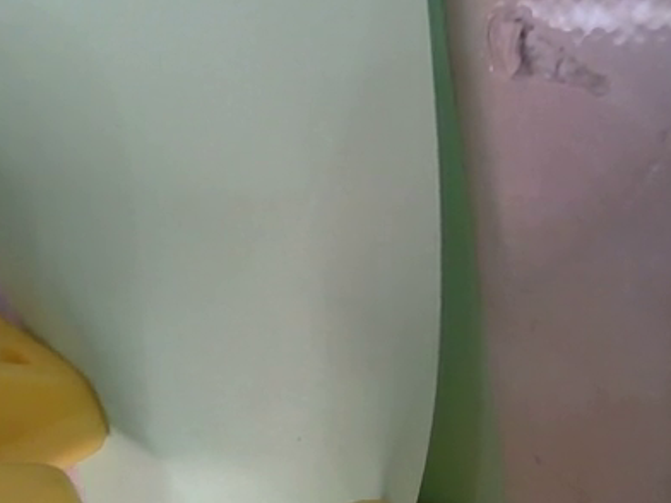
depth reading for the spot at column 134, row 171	9 centimeters.
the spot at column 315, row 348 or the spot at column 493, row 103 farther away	The spot at column 315, row 348.
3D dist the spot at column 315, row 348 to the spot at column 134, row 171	3 centimeters.
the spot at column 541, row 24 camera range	6 centimeters.
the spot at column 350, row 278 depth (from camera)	8 centimeters.
